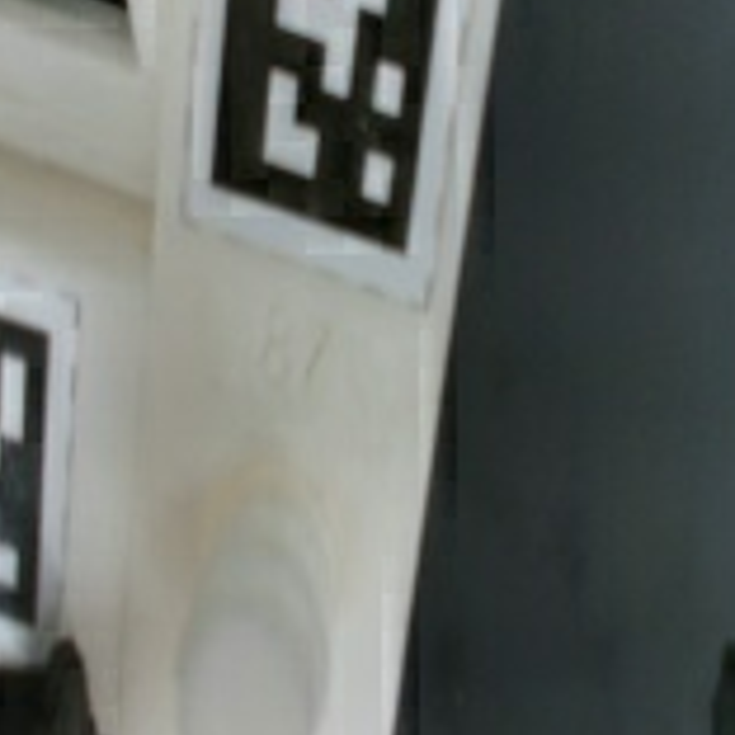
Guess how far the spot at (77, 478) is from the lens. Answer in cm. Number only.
7.9
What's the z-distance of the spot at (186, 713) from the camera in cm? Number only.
6.7
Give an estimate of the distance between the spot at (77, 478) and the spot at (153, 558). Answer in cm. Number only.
0.9
